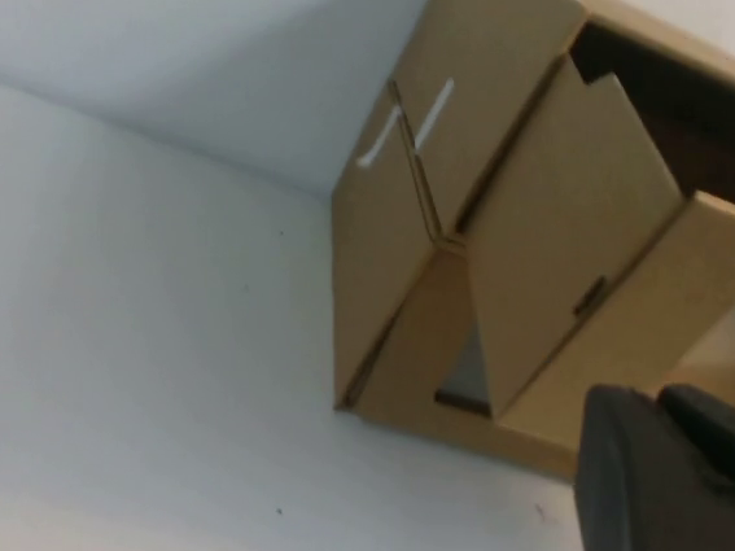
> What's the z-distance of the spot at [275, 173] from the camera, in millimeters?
731
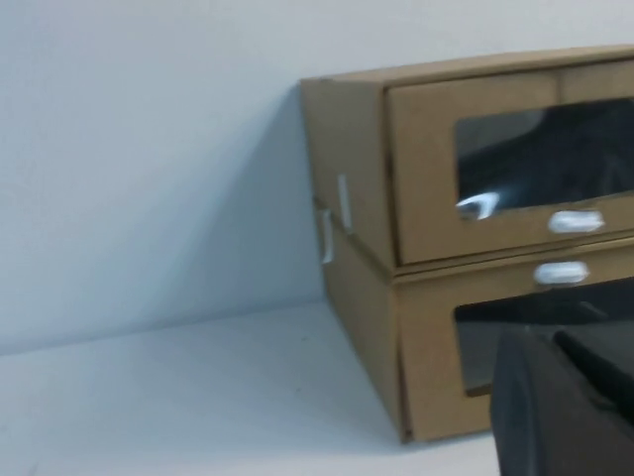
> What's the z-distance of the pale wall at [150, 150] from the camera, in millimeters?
674
